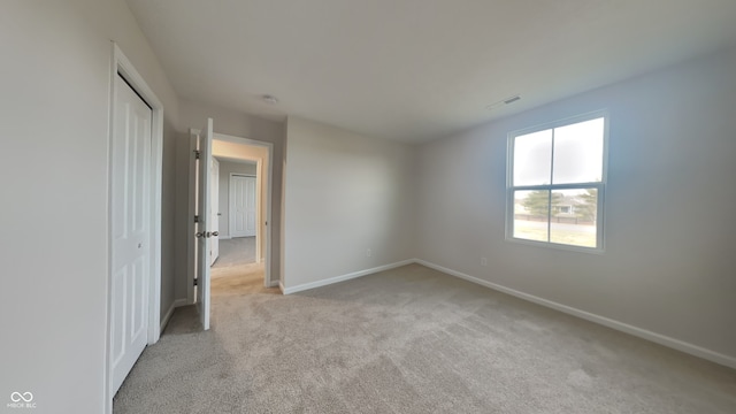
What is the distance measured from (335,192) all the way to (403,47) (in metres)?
2.12

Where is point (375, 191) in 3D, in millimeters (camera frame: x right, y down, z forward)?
(133, -277, 3889)

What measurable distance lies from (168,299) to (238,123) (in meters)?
2.19

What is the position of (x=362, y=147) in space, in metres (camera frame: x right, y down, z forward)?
(-0.09, -1.00, 3.69)

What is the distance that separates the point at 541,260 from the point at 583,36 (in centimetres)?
233

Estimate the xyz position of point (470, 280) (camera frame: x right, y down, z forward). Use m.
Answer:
(1.64, 1.17, 3.48)

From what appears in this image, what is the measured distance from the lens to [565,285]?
254 cm

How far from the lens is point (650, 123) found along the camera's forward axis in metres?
2.04

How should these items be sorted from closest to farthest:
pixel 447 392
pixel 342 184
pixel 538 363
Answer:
1. pixel 447 392
2. pixel 538 363
3. pixel 342 184

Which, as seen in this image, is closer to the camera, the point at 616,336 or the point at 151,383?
the point at 151,383

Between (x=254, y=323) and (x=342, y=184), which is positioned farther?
(x=342, y=184)

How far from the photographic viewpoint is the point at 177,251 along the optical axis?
2.50 metres

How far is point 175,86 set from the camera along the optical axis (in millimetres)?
2301

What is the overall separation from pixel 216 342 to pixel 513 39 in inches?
135

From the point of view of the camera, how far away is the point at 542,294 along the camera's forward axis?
2.73 metres

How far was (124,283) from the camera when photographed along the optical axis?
1495mm

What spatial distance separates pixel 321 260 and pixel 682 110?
4.05m

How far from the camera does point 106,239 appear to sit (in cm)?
114

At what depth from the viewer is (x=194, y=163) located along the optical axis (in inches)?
98.0

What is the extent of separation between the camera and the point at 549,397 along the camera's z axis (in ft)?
4.72

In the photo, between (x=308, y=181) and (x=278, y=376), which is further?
(x=308, y=181)

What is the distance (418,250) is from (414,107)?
2.77 metres

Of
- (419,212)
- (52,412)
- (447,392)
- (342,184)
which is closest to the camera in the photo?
(52,412)
